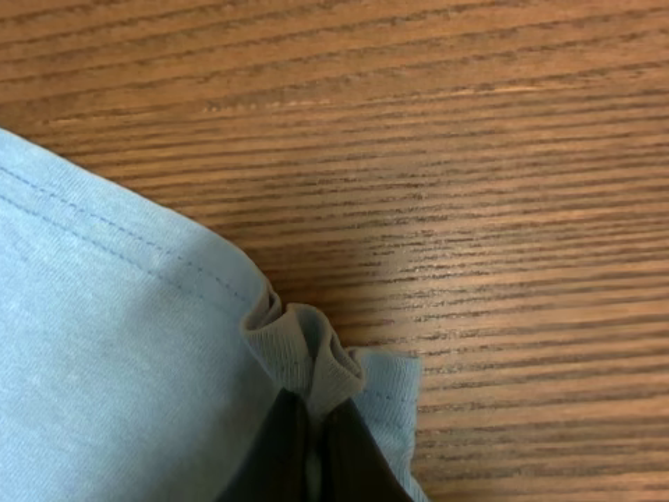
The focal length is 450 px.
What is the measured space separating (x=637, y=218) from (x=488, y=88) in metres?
0.048

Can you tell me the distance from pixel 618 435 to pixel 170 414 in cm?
10.1

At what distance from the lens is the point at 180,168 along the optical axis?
4.42 inches

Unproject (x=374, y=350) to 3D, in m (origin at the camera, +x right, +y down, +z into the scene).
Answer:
(0.009, 0.023, 0.105)

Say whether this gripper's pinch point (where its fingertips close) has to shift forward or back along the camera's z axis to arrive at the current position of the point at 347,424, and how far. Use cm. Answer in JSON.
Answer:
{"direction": "back", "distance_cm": 2.0}

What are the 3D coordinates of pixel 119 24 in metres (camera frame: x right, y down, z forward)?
(-0.058, -0.061, 0.119)

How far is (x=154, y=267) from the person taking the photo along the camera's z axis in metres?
0.107

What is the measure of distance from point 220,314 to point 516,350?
69 millimetres

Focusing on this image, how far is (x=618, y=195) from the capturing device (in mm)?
111

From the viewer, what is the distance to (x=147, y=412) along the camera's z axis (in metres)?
0.102

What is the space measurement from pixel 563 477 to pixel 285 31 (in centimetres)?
12.6

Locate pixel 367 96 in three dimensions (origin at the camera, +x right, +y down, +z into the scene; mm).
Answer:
(8, -39, 115)

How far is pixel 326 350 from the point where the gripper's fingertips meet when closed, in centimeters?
1.3

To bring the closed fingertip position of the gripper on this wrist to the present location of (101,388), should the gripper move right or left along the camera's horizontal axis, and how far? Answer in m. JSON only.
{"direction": "left", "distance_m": 0.050}

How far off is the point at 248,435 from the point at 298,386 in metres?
0.017

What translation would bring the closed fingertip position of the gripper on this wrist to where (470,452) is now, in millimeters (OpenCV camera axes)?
(35, 11, 7)

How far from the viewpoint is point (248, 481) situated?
2.30 inches

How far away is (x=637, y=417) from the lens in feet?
0.338

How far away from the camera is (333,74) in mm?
116

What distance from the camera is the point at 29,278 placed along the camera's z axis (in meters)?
0.106

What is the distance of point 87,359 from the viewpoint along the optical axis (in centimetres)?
10.4

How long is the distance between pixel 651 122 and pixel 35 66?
6.27 inches
